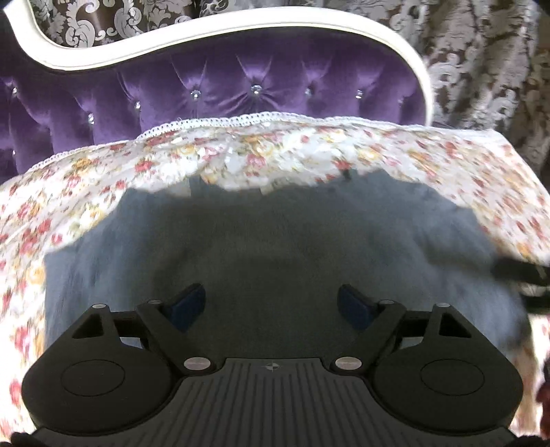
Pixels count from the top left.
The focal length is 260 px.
* **distance camera to point (277, 395):** 5.0 centimetres
* **point (305, 76) depth estimate:** 34.9 centimetres
* **farther from lens, point (258, 63) or the grey fuzzy knitted sweater located at (275, 241):** point (258, 63)
* **point (390, 76) z-depth:** 36.8 centimetres
* **point (220, 389) depth (from camera):** 5.2 centimetres
* **point (76, 314) camera depth:** 14.7 centimetres
* **point (262, 191) z distance from camera:** 25.1 centimetres
